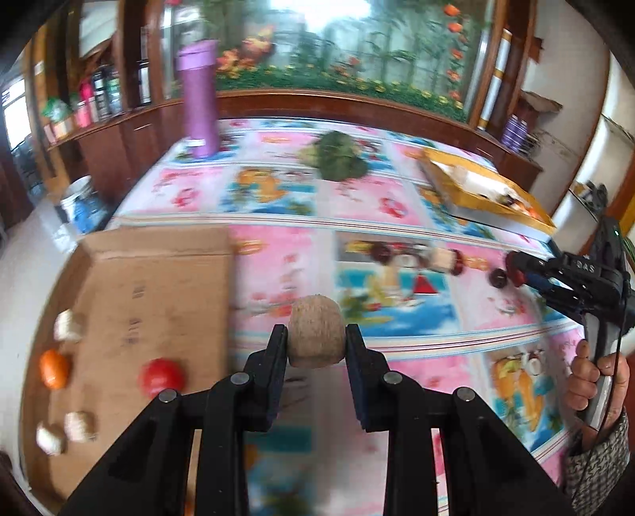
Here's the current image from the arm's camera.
Pushing the green leafy vegetable to the round tan fruit at column 316, row 332 moves it, in depth from the camera, closer
the depth move for the green leafy vegetable to reach the red tomato at column 161, row 377, relative to the camera, is closer
If the red tomato at column 161, row 377 were picked up and set down at the round tan fruit at column 316, row 332, it would have traveled across the image to the right.
the depth move for the red tomato at column 161, row 377 to reach the purple bottle, relative to the camera, is farther
For the purple bottle to get to the green leafy vegetable, it must be dragged across the image to the right.
Considering only the image's vertical axis, the way the green leafy vegetable lies from the red tomato at column 161, row 377 is up.
The way the round tan fruit at column 316, row 332 must go, vertically in the frame, to land at the green leafy vegetable is up.
